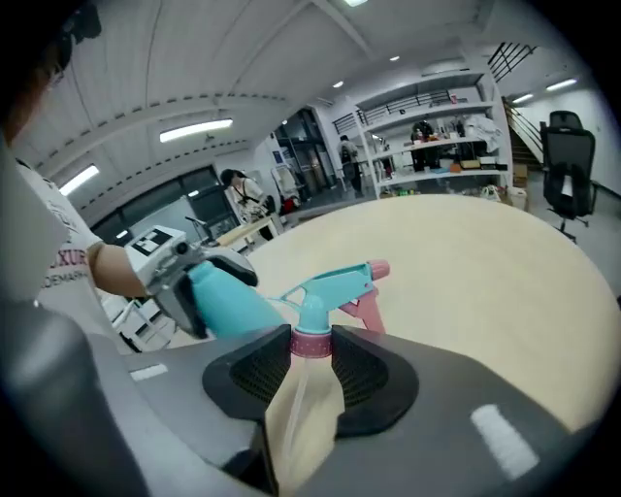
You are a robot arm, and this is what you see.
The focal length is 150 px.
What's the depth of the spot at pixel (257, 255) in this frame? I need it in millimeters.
585
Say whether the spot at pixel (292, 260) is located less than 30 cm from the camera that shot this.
No
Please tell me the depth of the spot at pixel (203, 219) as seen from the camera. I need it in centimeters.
330.6
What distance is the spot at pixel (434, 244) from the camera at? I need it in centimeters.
25.0
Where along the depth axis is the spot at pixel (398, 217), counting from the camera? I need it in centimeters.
41.6
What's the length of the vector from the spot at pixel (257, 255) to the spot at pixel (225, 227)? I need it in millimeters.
3935
